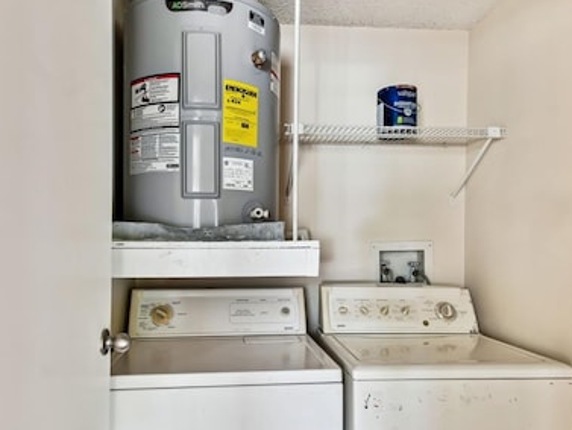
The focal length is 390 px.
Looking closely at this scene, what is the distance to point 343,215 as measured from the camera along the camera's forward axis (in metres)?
1.76

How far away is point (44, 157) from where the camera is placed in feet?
2.08

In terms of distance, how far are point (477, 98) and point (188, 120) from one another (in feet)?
4.12

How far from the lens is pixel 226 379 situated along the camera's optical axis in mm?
948

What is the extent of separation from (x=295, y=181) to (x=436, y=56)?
107 centimetres

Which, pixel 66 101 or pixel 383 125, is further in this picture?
pixel 383 125

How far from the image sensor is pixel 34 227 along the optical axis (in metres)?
0.59

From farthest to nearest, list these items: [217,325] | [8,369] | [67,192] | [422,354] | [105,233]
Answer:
1. [217,325]
2. [422,354]
3. [105,233]
4. [67,192]
5. [8,369]

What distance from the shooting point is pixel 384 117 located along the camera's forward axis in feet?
5.34

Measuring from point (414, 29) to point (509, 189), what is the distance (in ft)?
2.75

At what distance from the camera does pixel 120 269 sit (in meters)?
1.05

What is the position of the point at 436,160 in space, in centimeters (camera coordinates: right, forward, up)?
(66, 183, 23)

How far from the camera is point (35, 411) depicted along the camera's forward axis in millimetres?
572

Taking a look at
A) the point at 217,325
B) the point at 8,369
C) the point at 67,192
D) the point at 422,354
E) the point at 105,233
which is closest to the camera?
the point at 8,369

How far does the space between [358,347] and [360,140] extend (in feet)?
2.91

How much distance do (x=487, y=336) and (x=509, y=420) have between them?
54cm

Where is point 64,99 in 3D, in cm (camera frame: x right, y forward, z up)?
(-41, 72, 21)

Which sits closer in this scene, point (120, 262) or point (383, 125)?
point (120, 262)

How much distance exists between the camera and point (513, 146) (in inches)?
57.5

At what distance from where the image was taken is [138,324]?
1377 mm

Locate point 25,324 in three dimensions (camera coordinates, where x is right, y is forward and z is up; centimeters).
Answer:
(-39, 55, -16)

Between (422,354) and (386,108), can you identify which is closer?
(422,354)

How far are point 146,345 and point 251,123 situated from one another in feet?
2.64
